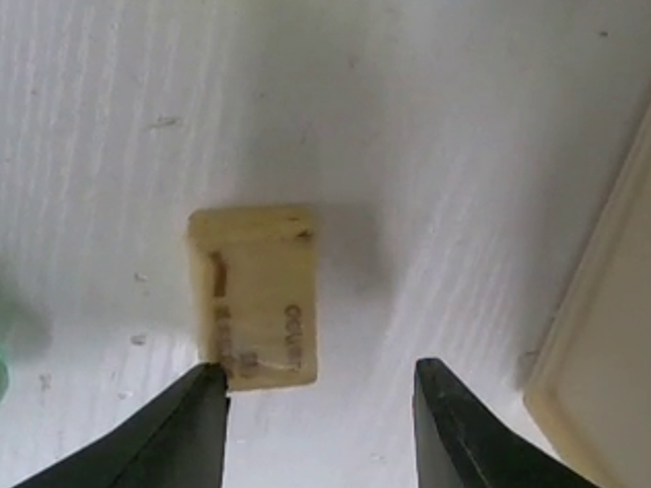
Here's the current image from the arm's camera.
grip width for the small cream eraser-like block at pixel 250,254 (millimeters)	21
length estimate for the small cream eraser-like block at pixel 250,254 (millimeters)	34
